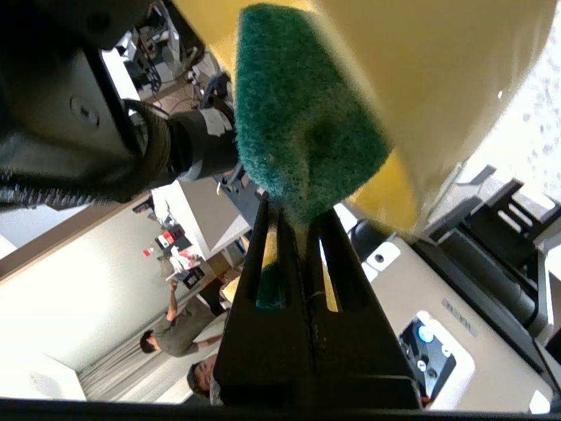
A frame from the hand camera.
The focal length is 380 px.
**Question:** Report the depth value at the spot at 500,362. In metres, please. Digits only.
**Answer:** 0.34

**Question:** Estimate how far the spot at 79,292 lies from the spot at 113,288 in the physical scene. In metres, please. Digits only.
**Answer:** 0.34

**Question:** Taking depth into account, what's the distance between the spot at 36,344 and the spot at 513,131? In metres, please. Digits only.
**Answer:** 4.39

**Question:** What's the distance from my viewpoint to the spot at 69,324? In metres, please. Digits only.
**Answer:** 3.66

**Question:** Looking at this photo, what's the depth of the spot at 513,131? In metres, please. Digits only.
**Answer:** 0.19

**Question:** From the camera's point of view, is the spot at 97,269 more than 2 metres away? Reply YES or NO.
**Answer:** YES

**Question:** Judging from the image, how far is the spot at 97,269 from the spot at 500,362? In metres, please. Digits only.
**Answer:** 3.83

